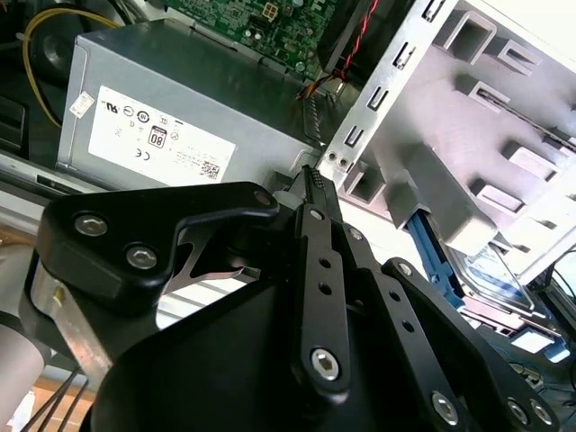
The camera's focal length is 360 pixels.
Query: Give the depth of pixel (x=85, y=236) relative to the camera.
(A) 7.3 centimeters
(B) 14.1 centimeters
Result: (A)
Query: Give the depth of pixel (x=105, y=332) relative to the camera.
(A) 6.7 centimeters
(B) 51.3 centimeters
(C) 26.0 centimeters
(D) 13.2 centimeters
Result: (A)
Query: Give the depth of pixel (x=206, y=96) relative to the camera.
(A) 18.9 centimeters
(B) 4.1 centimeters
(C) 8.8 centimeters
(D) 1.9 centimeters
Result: (A)
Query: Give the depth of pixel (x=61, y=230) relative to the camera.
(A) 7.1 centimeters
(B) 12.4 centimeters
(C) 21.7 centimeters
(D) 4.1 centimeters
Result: (A)
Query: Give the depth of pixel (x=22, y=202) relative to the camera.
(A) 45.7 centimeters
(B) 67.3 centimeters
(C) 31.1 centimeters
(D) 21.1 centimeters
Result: (D)
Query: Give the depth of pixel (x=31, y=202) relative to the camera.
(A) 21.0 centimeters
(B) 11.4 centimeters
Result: (A)
